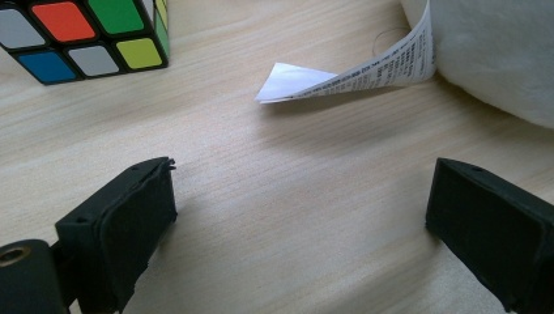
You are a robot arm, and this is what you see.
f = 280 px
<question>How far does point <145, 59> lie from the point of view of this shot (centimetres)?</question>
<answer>12.3 centimetres</answer>
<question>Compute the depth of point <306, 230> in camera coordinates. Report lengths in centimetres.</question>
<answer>9.8 centimetres</answer>
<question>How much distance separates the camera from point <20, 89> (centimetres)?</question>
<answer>12.5 centimetres</answer>
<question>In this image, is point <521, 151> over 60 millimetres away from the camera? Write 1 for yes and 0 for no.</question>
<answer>1</answer>
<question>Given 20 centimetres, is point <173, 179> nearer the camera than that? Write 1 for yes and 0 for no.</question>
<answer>1</answer>
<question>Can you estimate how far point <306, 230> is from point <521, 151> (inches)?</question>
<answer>3.7 inches</answer>
